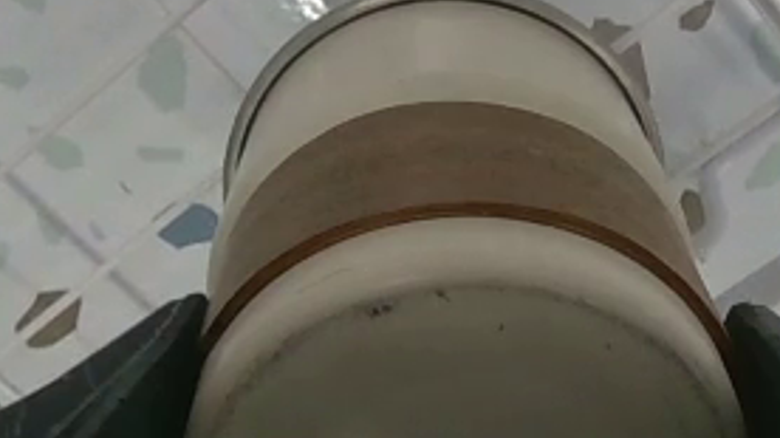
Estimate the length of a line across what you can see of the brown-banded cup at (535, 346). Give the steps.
Physical size ≈ 5.7 cm
Endpoints: (204, 346), (727, 346)
Size in pixels = 727 - 204 = 523 px
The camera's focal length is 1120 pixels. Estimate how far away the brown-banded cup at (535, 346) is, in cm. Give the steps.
Depth = focal length · physical size / size in pixels = 1120 · 5.7 / 523 = 12.2 cm
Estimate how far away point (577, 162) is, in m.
0.133
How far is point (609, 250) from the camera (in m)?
0.119
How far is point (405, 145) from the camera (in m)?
0.130
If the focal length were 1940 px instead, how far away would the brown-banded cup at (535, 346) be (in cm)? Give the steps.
Depth = focal length · physical size / size in pixels = 1940 · 5.7 / 523 = 21.1 cm
